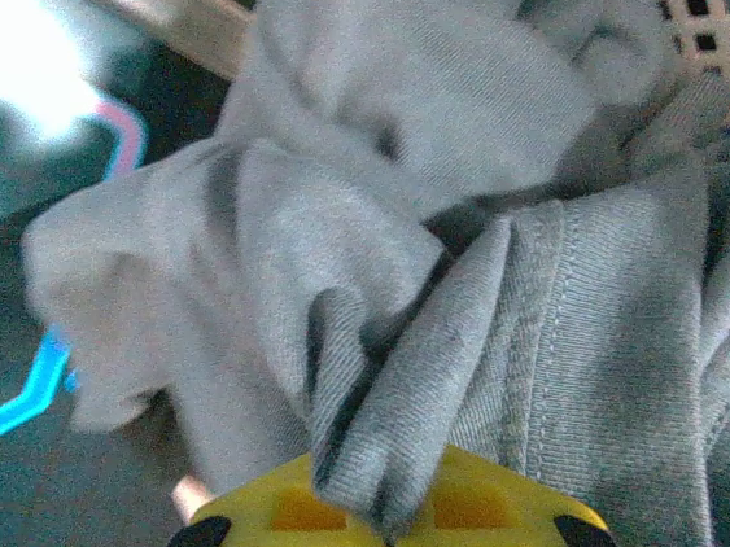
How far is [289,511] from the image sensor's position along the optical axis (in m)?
0.071

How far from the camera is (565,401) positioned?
0.330 ft

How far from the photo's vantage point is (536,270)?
4.27 inches

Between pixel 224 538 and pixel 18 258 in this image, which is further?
pixel 18 258

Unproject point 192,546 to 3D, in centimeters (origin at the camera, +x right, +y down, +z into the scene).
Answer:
(-2.0, 3.1, 5.8)

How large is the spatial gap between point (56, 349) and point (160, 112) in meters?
0.179

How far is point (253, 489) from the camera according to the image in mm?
71

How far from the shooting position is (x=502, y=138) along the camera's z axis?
0.485 ft

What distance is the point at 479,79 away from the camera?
14.8cm

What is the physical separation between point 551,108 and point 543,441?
0.331 feet

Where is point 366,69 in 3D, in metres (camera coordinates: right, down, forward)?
(0.000, -0.061, 0.151)

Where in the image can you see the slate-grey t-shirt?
(485, 281)

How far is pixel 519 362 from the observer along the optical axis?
10.3cm

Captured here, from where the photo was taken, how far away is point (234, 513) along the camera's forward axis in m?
0.065

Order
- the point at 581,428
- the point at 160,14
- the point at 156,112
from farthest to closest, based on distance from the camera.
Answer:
the point at 156,112 > the point at 160,14 > the point at 581,428

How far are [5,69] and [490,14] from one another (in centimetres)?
29.5

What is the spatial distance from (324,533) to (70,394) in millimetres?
376

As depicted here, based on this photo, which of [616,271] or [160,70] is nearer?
[616,271]
